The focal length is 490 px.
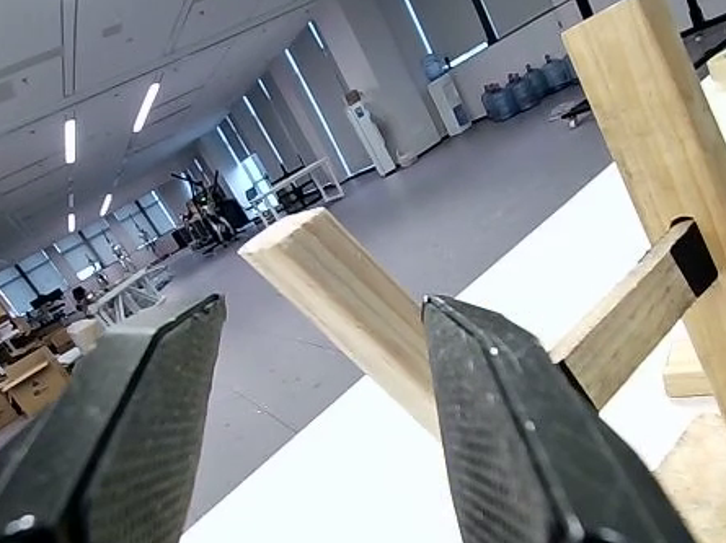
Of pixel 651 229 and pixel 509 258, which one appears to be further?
pixel 509 258

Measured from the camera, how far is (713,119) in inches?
8.15

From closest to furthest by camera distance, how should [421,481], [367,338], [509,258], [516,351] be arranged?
1. [516,351]
2. [367,338]
3. [421,481]
4. [509,258]

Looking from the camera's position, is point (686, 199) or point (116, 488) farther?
point (686, 199)

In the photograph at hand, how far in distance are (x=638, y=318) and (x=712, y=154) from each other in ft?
0.240

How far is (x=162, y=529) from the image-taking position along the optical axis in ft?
0.222

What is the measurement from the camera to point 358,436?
0.445 m

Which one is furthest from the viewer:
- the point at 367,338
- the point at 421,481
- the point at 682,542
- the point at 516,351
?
the point at 421,481

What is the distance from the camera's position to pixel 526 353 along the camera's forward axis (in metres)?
0.075

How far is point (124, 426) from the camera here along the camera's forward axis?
0.193 feet

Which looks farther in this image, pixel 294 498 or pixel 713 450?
pixel 294 498

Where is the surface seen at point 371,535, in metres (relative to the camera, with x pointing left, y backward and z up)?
(-0.005, -0.336, -0.182)

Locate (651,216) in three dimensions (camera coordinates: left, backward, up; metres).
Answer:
(-0.126, -0.226, 0.024)

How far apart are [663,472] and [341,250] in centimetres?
21.9

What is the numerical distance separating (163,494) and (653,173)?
8.91 inches

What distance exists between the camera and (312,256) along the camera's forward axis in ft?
0.430

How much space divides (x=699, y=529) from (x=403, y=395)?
6.55 inches

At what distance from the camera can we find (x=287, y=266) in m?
0.131

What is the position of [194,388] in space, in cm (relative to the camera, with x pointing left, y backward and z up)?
(2.9, -8.4, -2.1)

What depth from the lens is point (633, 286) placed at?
19.4 cm

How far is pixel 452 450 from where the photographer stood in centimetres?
8.7

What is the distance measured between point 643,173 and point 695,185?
21 mm
